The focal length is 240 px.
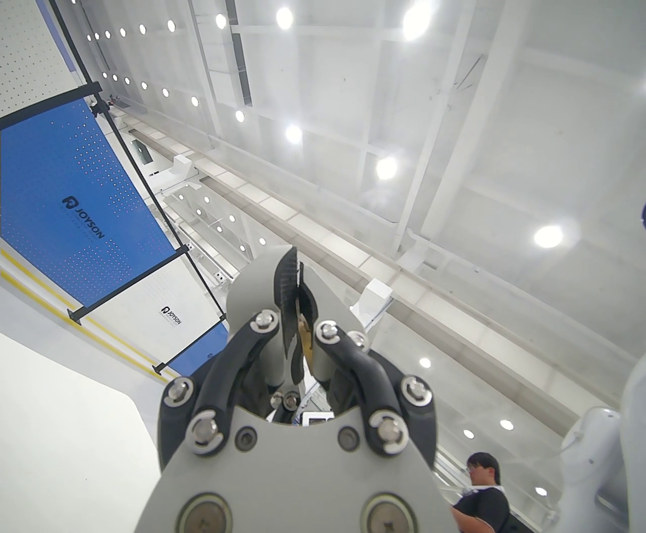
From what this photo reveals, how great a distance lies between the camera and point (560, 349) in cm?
314.6

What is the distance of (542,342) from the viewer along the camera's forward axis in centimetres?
329.9

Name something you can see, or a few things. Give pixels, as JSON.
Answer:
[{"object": "small brass key", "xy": [305, 336]}]

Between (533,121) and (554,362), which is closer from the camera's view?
(533,121)

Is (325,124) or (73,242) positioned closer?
(73,242)

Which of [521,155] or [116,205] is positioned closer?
[116,205]

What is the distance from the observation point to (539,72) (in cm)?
200.1

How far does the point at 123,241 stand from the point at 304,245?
371.3cm

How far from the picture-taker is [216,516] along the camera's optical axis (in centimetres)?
5.1

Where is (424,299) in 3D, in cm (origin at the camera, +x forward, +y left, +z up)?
(403.6, -201.7, -51.0)

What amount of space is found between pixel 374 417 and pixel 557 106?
3.476 metres

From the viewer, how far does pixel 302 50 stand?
10.989 ft

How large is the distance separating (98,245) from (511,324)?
199.91 inches

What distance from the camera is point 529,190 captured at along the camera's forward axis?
8.572 ft

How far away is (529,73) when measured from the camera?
2054 mm

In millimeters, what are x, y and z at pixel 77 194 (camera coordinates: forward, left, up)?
(1345, 1344, 442)

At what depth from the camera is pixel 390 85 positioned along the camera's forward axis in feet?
9.673

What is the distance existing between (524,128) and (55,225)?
405.7cm
